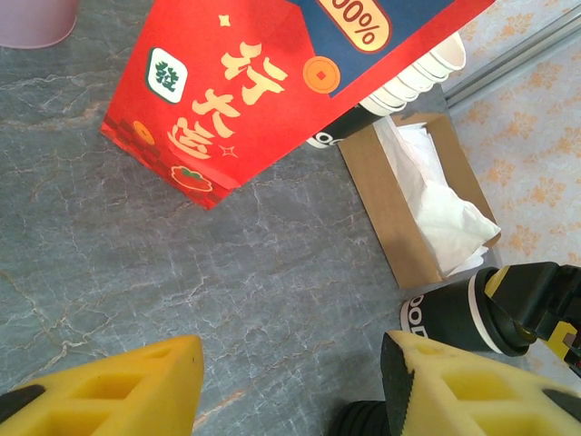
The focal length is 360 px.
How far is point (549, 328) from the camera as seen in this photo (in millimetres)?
281

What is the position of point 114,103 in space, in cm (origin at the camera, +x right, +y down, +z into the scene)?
(-12.2, -8.2, 25.2)

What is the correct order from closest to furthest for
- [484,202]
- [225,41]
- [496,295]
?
1. [225,41]
2. [496,295]
3. [484,202]

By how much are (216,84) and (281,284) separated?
0.201m

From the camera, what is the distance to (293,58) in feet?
0.602

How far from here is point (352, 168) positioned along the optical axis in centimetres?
45.8

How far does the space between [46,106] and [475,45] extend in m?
0.717

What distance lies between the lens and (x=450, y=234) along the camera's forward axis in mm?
397

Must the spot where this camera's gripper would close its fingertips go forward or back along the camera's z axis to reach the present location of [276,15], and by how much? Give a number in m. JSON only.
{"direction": "forward", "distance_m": 0.077}

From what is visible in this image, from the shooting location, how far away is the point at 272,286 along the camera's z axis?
13.31 inches

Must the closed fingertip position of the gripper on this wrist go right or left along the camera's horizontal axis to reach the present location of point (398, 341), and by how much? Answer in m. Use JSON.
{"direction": "right", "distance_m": 0.025}

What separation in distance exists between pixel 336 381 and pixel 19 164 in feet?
1.053

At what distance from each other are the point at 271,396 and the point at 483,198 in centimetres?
44.5

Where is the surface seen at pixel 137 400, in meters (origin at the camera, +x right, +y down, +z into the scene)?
(-0.026, 0.031, 0.062)

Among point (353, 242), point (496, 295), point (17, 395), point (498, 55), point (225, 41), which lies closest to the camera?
point (17, 395)

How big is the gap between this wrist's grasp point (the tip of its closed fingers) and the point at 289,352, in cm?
24.7

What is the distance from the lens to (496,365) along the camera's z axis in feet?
0.228

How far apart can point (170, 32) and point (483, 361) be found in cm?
20.6

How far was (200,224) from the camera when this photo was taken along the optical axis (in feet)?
1.033

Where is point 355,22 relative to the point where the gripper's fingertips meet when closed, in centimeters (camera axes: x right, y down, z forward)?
(3.0, -12.4, 6.8)

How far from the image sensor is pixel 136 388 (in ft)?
0.214

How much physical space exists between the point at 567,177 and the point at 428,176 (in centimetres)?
41.9

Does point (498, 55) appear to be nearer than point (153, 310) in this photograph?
No

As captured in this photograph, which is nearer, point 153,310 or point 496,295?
point 153,310

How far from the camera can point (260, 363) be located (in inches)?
11.98

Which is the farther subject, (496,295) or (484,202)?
(484,202)

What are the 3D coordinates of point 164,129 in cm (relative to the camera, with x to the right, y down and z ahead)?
(-8.4, -6.2, 24.7)
